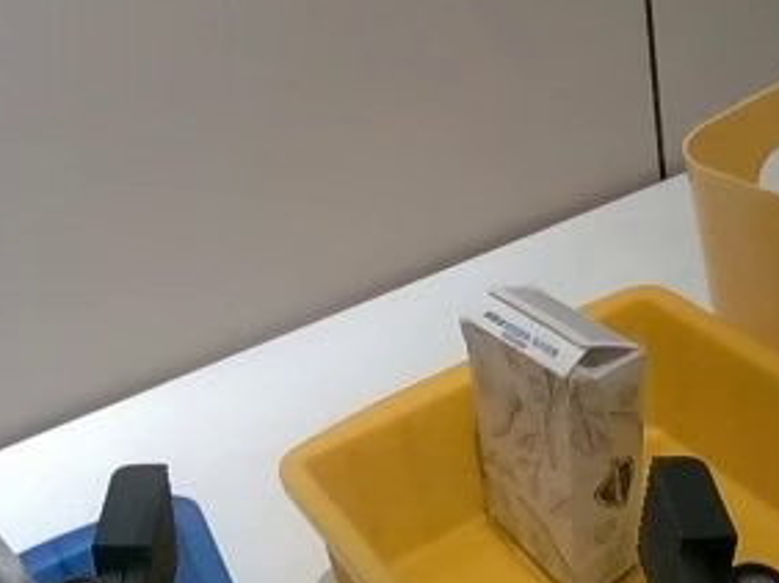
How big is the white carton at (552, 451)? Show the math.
Real size ≈ 10.8 cm
Opposite edges: (552, 299), (552, 576)
Apparent size = 576 - 299 = 277 px
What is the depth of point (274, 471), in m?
0.54
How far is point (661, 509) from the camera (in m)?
0.17
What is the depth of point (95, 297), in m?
0.59
